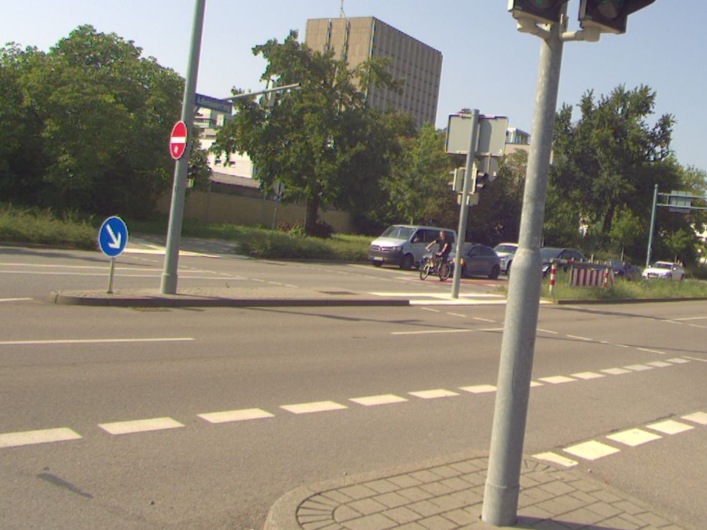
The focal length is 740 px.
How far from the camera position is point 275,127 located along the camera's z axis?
4387 centimetres

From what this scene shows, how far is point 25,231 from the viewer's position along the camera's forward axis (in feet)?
80.5

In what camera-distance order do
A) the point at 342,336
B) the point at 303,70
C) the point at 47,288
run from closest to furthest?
the point at 342,336 → the point at 47,288 → the point at 303,70

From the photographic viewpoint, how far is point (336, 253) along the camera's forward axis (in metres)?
32.8

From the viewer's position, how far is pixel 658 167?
235 ft

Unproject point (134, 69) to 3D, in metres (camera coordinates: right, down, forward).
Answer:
(-8.88, -7.82, 32.31)

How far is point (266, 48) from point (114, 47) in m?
16.1

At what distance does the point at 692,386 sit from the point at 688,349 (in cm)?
407

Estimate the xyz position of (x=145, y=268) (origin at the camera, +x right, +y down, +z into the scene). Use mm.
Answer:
(-5236, 49, 20283)

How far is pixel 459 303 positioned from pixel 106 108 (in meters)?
18.4

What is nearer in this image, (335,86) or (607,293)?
(607,293)

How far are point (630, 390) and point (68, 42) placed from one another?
30.2 metres

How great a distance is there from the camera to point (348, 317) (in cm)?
1262

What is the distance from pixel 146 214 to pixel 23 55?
10531mm

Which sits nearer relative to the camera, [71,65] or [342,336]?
[342,336]

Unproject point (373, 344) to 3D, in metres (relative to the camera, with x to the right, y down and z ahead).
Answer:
(0.28, 0.98, 9.73)

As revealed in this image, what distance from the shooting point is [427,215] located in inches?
2318

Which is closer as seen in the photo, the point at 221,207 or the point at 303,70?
the point at 303,70

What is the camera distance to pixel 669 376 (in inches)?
357

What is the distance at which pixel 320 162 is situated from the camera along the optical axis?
40.9 m

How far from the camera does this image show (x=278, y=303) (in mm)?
13294

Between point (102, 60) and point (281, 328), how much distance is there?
25085 mm

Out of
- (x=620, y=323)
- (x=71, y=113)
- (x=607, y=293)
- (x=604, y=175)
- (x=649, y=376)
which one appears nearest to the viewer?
(x=649, y=376)
